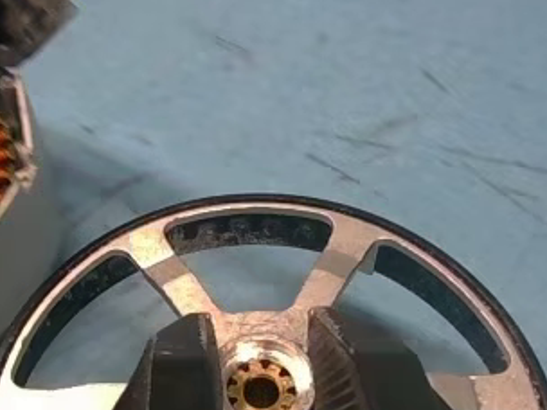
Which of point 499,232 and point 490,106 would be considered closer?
point 499,232

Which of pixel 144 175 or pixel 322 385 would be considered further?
pixel 144 175

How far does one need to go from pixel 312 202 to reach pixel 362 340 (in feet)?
0.14

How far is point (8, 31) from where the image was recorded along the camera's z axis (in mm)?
150

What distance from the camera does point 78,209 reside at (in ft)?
0.58

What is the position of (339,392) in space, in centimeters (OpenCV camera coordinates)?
(0.8, 2.2, 8.4)

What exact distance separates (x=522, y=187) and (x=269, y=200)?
0.08 meters

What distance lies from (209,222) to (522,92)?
11.9 centimetres

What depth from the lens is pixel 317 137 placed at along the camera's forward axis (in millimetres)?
193

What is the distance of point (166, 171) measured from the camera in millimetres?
186

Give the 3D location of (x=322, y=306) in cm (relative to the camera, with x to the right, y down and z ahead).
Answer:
(0.7, 1.5, 10.3)

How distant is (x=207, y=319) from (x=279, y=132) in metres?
0.10

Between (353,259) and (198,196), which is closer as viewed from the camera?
(353,259)

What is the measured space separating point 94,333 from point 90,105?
0.276ft

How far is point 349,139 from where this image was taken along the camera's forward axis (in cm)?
19.2

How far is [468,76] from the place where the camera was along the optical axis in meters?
0.21

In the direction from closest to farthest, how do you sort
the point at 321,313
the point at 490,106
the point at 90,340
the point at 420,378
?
the point at 420,378, the point at 321,313, the point at 90,340, the point at 490,106

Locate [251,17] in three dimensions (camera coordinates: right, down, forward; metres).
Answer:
(-0.008, -0.061, 0.237)

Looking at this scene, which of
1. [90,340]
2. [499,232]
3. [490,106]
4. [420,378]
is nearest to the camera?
[420,378]

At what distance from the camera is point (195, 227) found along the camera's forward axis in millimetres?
124

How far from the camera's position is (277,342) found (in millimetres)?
103

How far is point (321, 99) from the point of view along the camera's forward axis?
0.674 ft

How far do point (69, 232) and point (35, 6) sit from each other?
5.8cm
